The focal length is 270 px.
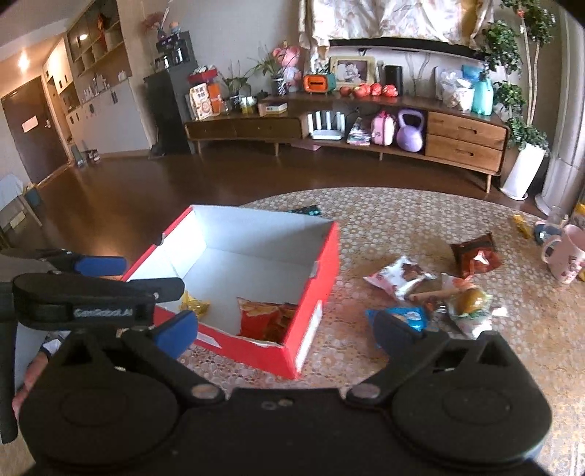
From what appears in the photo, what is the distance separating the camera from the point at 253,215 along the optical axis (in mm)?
451

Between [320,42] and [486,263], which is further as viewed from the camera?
[320,42]

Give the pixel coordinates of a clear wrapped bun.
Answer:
[470,302]

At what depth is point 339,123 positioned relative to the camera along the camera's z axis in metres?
1.771

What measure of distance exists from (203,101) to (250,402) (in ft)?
8.245

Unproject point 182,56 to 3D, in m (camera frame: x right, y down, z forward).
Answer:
(-0.987, -1.829, 1.970)

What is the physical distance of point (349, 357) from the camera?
344 millimetres

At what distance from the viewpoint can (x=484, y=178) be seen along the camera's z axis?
1.478 metres

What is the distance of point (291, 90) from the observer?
180.3cm

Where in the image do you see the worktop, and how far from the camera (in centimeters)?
(402,227), 52.5 centimeters

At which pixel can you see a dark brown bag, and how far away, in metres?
[475,253], 0.372 metres

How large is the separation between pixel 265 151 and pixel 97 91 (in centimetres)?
302.3

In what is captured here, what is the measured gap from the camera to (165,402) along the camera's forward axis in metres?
0.049

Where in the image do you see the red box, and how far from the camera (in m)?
(314, 293), 0.338 m

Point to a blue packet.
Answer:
(406, 317)

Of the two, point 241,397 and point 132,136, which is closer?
point 241,397

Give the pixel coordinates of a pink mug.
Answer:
(565, 255)

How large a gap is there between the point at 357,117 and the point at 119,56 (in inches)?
108.00

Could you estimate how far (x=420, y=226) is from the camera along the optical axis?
1.702 feet

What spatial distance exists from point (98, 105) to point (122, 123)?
63.5 cm

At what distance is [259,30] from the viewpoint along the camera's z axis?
1.638 m

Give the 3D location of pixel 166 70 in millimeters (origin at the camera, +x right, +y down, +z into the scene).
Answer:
(-1059, -1570, 1854)
